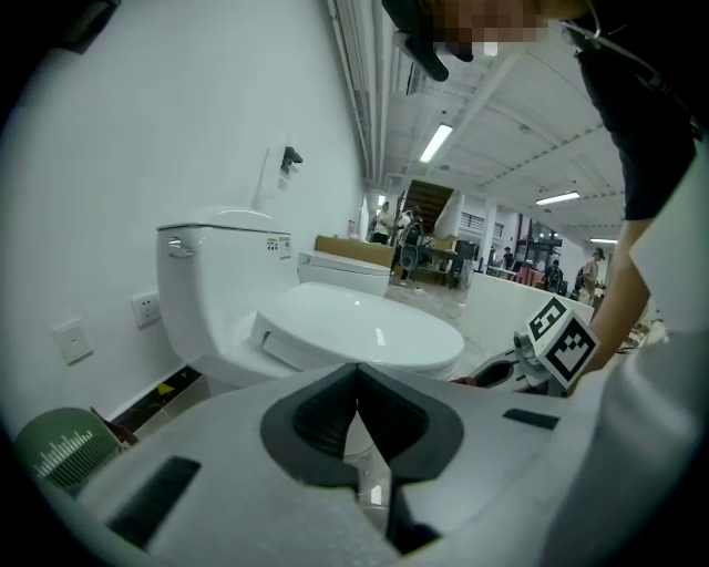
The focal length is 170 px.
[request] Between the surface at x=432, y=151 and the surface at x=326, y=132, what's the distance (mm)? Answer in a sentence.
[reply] The Euclidean distance from the surface at x=432, y=151 to the surface at x=326, y=132 measures 2183 millimeters.
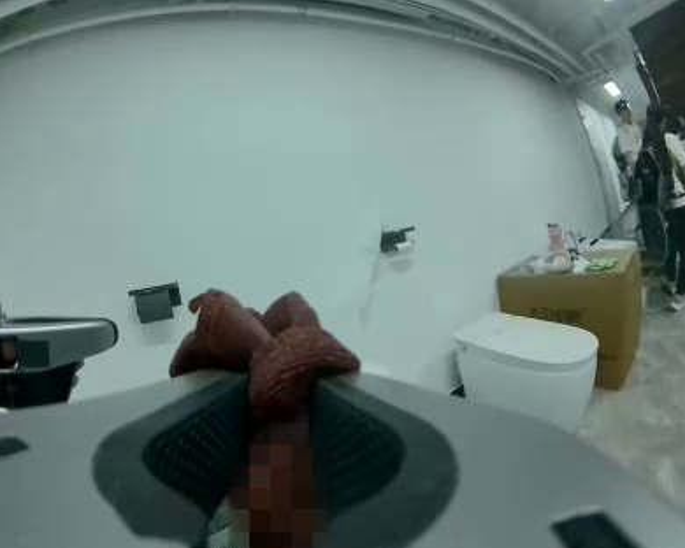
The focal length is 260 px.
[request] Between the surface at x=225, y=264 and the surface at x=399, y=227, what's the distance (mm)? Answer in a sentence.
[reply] The Euclidean distance from the surface at x=225, y=264 to the surface at x=399, y=227 measures 895 millimeters.
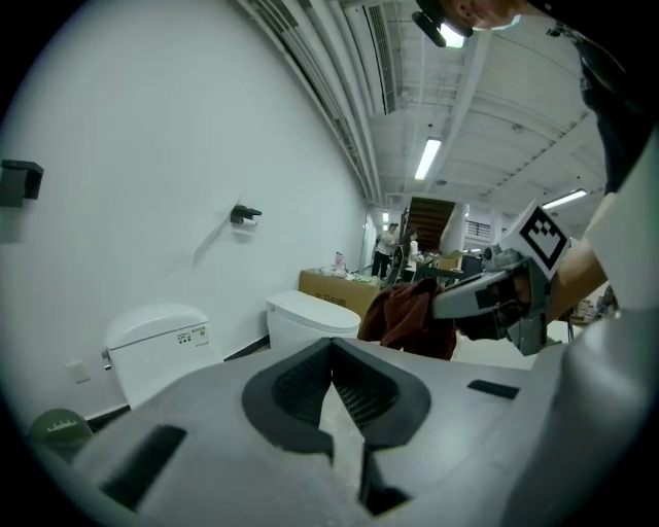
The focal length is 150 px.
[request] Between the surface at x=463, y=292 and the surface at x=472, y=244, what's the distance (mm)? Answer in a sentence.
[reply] The Euclidean distance from the surface at x=463, y=292 to the surface at x=472, y=244 measures 4788 millimeters.
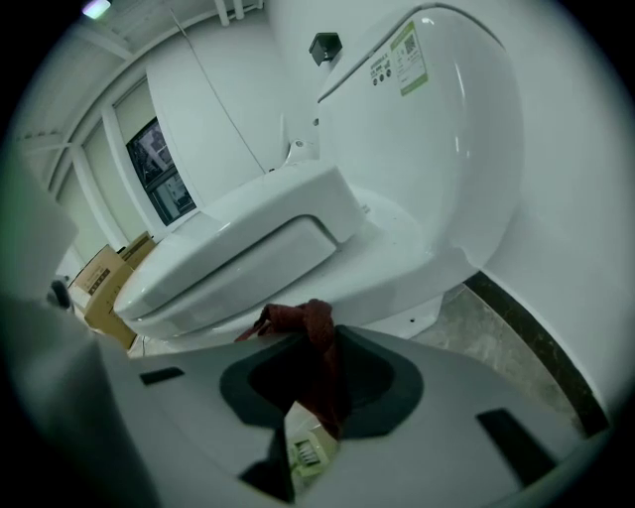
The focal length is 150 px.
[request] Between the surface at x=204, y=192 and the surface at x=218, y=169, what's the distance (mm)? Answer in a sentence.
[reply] The Euclidean distance from the surface at x=204, y=192 to the surface at x=218, y=169 measures 325 millimeters.
